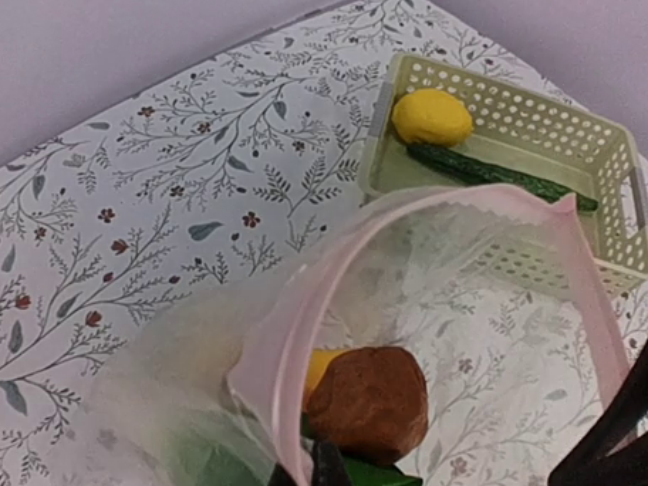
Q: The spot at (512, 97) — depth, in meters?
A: Around 0.493 m
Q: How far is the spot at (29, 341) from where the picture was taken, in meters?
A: Around 0.361 m
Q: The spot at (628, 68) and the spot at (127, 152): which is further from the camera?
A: The spot at (628, 68)
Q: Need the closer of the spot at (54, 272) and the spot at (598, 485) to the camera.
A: The spot at (598, 485)
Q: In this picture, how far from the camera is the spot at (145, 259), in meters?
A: Around 0.418 m
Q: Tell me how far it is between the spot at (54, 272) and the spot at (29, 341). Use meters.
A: Around 0.070 m
